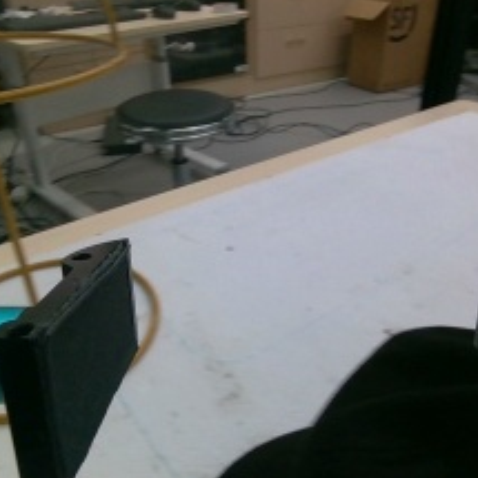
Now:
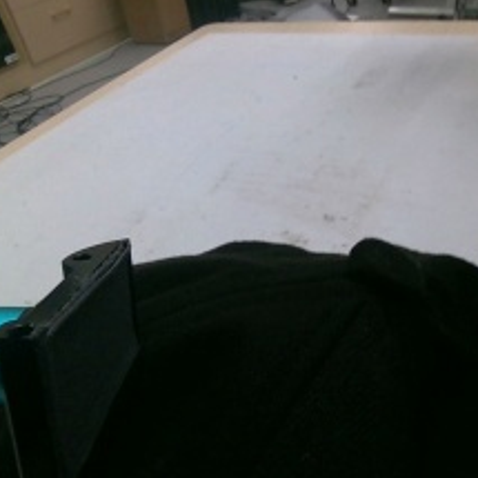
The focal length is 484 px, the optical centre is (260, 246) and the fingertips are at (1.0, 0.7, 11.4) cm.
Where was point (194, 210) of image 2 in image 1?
[461, 281]
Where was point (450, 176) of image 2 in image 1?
out of view
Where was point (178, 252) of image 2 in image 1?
[447, 316]
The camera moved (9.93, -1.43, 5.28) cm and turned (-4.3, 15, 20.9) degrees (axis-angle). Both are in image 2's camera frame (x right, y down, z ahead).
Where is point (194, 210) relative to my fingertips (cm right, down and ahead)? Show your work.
Match in image 1: (461, 281)
Lens distortion: small
Without the rotation = (461, 281) rotated by (4.3, -15, -20.9) degrees = (320, 197)
Parallax in x = 320 - 194 = 126 px
Pixels from centre = 320 - 260 = 60 px
Depth = (focal length * move right - pixels from centre * move ahead) / parallax = (484 * 9.93 - 60 * 5.28) / 126 = (4806.12 - 316.8) / 126 = 4489.32 / 126 = 35.6 cm
Right of the camera = (x - centre x) * depth / focal length = (194 - 260) * 35.6 / 484 = -4.9 cm
Down from the camera = (y - centre y) * depth / focal length = (210 - 246) * 35.6 / 484 = -2.6 cm
From the fingertips = (right, down, depth) - fingertips = (-4.9, -2.6, 35.6) - (1.0, 0.7, 11.4) = (-5.9, -3.3, 24.2) cm
Between the fingers? no
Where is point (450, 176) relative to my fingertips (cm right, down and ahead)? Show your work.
Match in image 1: out of view, so can't triangulate
Depth by eye ~ 34.3 cm
Right of the camera = (x - centre x) * depth / focal length = (450 - 260) * 34.3 / 484 = 13.5 cm
Down from the camera = (y - centre y) * depth / focal length = (176 - 246) * 34.3 / 484 = -5.0 cm
From the fingertips = (right, down, depth) - fingertips = (13.5, -5.0, 34.3) - (1.0, 0.7, 11.4) = (12.5, -5.7, 22.9) cm
Between the fingers? no
